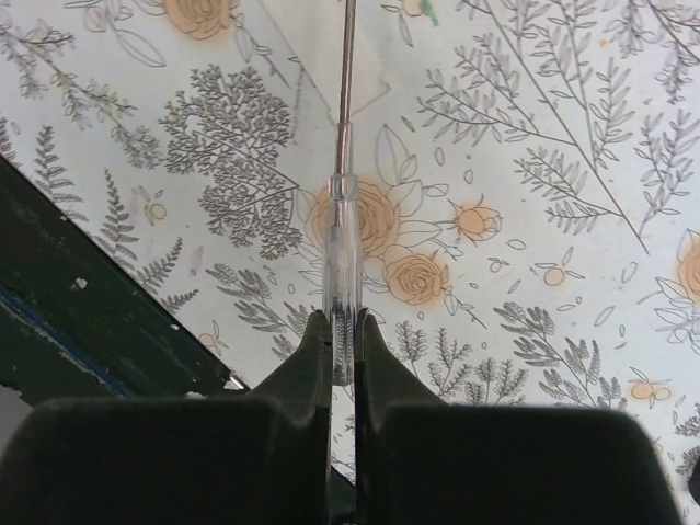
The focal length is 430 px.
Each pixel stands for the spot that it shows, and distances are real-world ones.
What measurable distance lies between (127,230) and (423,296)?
146 millimetres

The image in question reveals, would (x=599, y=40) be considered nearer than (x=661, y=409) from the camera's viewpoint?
Yes

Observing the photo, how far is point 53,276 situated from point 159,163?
0.303 feet

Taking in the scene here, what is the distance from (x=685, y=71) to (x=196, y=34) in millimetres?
187

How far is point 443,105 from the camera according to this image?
172 millimetres

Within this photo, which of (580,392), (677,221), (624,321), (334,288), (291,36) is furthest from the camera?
(580,392)

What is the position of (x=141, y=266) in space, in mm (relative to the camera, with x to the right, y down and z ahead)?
(-103, 2, 213)

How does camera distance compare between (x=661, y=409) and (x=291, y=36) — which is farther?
(x=661, y=409)

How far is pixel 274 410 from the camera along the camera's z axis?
0.040 m

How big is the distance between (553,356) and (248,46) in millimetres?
203

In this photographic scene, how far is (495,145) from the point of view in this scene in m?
0.177

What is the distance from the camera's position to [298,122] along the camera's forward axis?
17.9cm

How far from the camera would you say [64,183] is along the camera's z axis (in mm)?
197

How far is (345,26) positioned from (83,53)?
0.106 m

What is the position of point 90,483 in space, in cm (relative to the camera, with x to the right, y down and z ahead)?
(-1.9, 1.6, 3.1)

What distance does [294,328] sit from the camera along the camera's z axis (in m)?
0.223

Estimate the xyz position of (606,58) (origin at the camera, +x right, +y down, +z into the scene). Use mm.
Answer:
(97, -77, 161)

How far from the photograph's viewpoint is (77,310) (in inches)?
9.05

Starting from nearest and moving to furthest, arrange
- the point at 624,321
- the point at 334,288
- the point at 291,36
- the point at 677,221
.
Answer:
the point at 334,288
the point at 291,36
the point at 677,221
the point at 624,321

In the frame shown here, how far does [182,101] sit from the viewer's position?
0.178m

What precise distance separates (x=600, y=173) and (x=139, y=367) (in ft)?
0.832

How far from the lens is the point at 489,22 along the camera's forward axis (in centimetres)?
15.9

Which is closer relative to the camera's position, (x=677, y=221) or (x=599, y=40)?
(x=599, y=40)
